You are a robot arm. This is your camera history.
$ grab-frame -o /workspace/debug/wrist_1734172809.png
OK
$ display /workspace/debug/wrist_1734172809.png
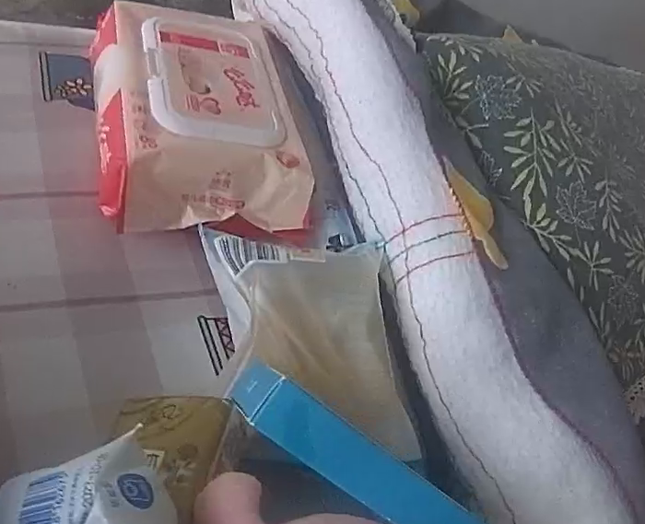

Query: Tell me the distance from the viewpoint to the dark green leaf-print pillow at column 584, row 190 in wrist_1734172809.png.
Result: 42.5 centimetres
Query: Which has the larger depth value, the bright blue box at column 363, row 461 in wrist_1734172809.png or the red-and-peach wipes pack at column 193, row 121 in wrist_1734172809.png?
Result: The red-and-peach wipes pack
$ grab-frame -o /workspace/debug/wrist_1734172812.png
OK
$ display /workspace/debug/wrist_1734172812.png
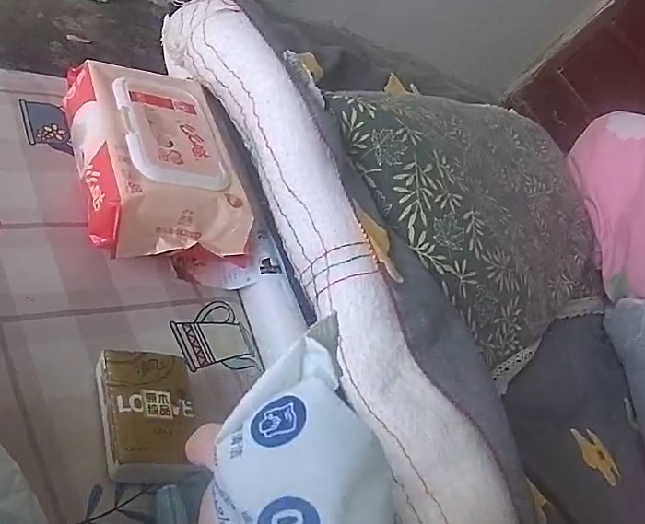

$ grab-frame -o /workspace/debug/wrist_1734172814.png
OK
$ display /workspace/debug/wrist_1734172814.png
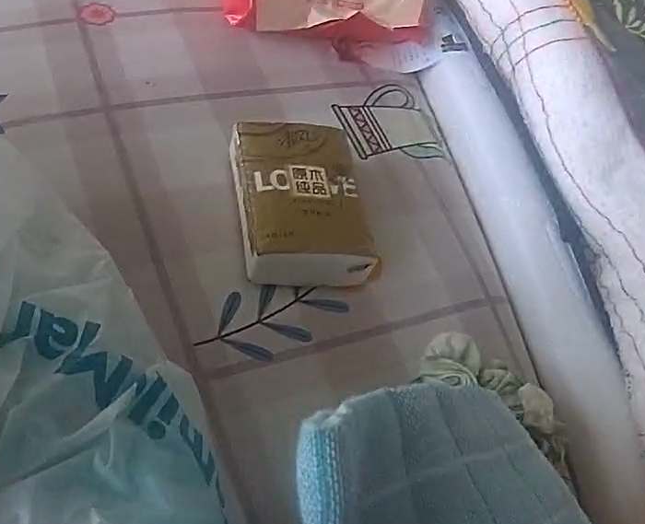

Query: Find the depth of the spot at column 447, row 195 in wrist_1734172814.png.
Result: 36.1 centimetres
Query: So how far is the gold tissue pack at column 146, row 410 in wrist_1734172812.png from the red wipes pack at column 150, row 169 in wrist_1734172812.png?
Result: 16.7 centimetres
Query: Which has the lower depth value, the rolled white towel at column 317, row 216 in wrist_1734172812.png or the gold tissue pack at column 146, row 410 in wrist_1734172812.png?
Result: The gold tissue pack
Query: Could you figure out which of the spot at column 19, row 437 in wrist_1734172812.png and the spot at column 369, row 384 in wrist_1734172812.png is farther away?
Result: The spot at column 369, row 384 in wrist_1734172812.png
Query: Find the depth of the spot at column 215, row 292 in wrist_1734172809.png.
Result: 36.2 centimetres
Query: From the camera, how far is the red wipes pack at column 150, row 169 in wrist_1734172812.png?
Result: 44.7 centimetres
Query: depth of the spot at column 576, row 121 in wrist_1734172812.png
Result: 273.9 centimetres
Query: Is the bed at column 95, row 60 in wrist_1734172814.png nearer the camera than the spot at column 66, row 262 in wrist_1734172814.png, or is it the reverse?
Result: The spot at column 66, row 262 in wrist_1734172814.png
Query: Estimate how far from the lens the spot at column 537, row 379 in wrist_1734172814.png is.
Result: 32.6 centimetres
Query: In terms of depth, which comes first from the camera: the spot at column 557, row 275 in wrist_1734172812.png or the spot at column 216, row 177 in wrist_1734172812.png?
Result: The spot at column 216, row 177 in wrist_1734172812.png
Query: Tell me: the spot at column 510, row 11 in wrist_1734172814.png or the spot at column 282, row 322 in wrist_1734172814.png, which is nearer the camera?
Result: The spot at column 282, row 322 in wrist_1734172814.png
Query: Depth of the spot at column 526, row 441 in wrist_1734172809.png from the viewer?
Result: 30.8 centimetres
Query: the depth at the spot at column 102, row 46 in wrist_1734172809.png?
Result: 39.8 centimetres
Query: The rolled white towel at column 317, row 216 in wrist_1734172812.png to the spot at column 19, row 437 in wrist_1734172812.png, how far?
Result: 24.9 centimetres
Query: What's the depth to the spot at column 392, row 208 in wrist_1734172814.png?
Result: 34.2 centimetres
